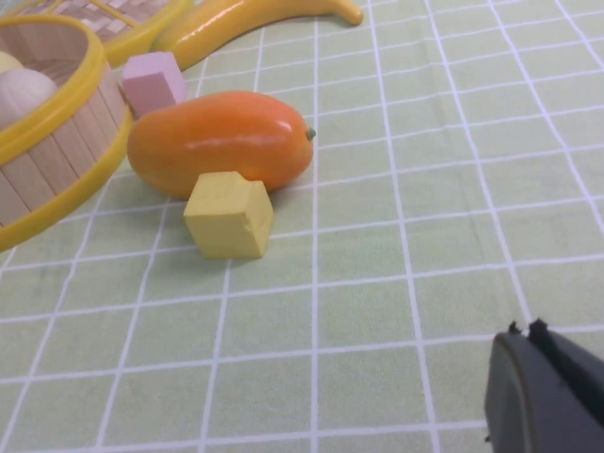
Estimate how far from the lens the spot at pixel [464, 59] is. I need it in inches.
It's 15.4 inches away.
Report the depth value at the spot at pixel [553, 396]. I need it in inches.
That's 3.5 inches.
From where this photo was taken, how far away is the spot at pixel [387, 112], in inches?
Approximately 14.4 inches.
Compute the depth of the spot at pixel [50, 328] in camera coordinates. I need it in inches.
Estimated at 11.4 inches.
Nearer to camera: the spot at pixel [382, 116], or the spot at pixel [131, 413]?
It's the spot at pixel [131, 413].
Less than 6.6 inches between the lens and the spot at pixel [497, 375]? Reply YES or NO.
YES
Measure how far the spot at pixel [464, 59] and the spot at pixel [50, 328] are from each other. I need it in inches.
About 12.1 inches, straight-line.
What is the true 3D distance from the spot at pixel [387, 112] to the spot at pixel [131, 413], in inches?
Roughly 9.2 inches in a straight line.
